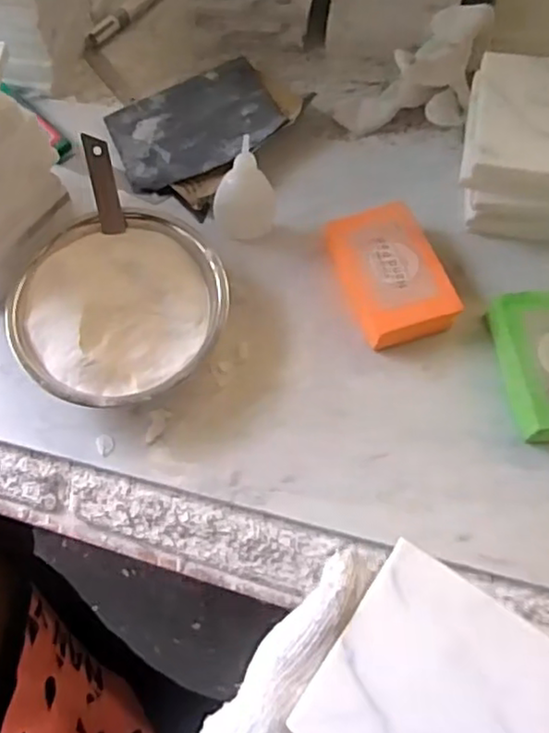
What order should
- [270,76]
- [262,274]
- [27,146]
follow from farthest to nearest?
[270,76] > [262,274] > [27,146]

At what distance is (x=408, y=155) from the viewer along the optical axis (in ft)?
1.832

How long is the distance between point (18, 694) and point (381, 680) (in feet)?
0.793

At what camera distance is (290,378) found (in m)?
0.465

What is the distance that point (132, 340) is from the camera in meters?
0.440

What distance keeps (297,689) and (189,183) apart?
36.8 centimetres

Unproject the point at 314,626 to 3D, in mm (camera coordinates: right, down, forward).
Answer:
(14, 117, 317)

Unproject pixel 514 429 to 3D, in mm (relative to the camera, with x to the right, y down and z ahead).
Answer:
(148, 38, 463)

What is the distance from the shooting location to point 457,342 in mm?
484

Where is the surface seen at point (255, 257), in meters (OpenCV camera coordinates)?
(-0.020, -0.086, 0.506)

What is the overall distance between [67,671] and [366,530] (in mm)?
247

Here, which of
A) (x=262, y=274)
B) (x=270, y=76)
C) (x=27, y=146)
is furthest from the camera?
(x=270, y=76)

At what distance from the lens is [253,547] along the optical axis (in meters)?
0.437

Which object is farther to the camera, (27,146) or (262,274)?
(262,274)

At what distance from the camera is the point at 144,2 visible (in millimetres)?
616

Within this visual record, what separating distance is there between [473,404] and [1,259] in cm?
34.3

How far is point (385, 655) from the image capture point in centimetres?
31.0

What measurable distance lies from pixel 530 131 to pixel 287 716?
376 mm

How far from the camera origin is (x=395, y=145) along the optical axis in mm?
562

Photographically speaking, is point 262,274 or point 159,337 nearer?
point 159,337

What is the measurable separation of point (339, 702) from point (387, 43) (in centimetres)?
51.7

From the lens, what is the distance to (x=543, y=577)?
437 millimetres
